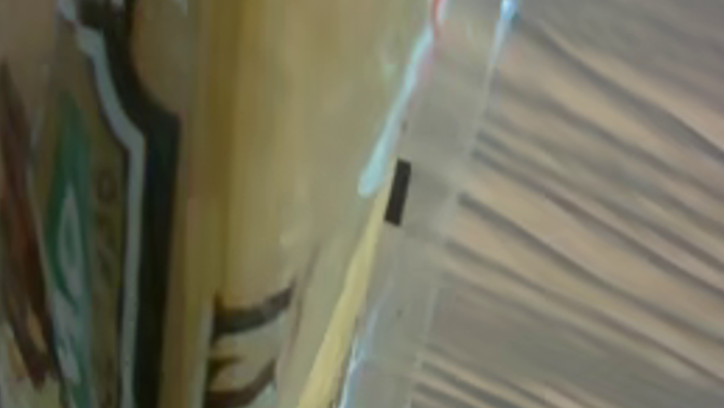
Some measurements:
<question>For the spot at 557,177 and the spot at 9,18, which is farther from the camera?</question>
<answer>the spot at 557,177</answer>
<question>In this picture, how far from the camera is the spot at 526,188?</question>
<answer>0.199 metres</answer>
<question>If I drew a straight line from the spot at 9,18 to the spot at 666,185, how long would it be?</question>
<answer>0.144 metres</answer>
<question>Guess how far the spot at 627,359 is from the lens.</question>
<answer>0.219 metres</answer>
